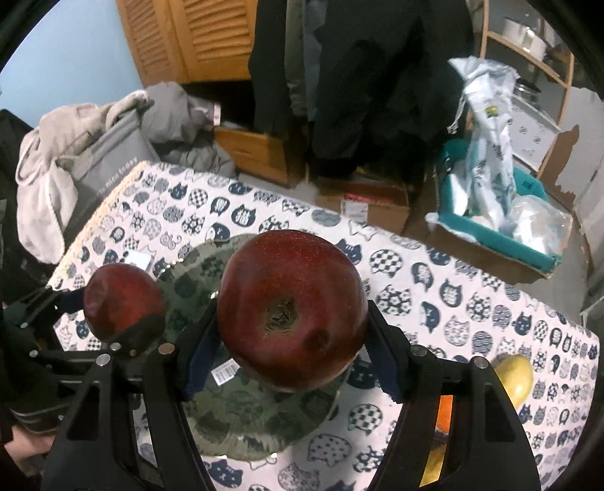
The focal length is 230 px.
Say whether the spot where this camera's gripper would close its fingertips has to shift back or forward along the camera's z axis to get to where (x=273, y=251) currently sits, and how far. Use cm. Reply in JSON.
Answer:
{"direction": "back", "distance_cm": 3.8}

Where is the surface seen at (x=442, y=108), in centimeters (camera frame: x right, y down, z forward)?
(29.3, -26.6, 32.7)

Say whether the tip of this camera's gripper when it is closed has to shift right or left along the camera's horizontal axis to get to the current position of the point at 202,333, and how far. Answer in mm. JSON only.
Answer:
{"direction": "left", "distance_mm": 37}

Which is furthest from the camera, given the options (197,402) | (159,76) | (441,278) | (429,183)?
(159,76)

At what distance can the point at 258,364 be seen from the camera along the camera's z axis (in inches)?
3.14

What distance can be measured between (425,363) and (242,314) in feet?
0.226

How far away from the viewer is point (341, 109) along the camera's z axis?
0.380 metres

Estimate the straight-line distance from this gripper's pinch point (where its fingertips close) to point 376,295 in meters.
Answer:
0.145

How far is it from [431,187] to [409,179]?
19.4cm

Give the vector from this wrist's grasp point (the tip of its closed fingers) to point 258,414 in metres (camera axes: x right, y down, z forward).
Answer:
(-0.036, 0.142, 0.067)

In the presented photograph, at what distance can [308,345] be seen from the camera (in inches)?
2.99

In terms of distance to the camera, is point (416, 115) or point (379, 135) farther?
point (379, 135)

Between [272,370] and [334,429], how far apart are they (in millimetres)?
161

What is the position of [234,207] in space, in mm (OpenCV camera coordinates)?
(-85, -54, 335)

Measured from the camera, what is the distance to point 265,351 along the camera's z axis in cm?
7.8

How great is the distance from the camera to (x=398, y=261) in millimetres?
254

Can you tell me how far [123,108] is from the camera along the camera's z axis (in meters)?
0.433

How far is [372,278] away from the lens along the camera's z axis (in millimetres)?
256

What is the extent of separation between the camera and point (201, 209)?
35.3cm

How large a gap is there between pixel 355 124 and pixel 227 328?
45.1 cm

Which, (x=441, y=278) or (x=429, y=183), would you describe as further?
(x=429, y=183)

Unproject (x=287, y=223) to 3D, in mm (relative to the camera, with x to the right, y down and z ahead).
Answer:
(-6, -28, 315)

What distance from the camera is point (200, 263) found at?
1.014ft

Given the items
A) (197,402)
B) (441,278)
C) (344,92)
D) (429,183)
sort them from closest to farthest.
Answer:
(197,402) < (441,278) < (344,92) < (429,183)

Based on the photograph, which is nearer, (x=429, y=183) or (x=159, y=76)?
(x=429, y=183)

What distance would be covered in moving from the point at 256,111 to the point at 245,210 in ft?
1.125

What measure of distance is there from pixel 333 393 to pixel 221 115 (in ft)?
3.070
